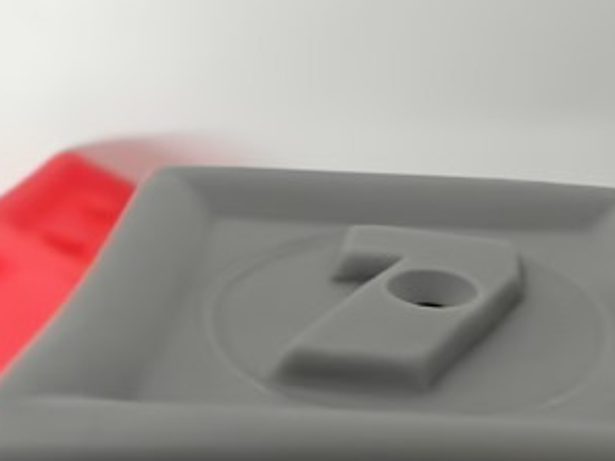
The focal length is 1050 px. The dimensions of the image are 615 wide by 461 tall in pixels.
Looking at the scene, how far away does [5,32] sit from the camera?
0.255 metres

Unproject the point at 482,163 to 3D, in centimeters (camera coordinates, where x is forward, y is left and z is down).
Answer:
(25.2, -4.2, -1.6)

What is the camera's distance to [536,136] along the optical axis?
24.9cm

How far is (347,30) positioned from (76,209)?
73mm

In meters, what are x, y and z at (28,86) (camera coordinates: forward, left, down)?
(0.258, 0.066, -0.034)

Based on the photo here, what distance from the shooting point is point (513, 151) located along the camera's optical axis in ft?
0.823

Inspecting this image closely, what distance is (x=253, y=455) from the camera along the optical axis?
2.79 inches

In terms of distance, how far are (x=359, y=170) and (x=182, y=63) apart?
0.049 metres

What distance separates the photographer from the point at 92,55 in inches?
10.01

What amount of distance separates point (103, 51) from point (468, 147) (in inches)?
3.50

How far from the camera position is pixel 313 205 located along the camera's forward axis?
106 millimetres

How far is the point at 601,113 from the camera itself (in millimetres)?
246

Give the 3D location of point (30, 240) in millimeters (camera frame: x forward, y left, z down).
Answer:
(215, 54, 2)

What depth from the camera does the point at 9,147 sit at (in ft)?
0.865

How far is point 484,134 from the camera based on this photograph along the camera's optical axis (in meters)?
0.250

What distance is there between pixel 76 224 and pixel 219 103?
0.153ft
